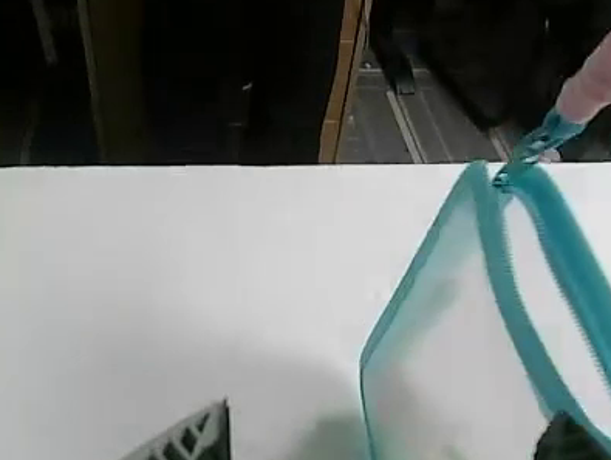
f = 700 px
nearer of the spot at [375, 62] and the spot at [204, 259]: the spot at [204, 259]
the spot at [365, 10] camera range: 126.3 cm
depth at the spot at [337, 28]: 113.4 cm
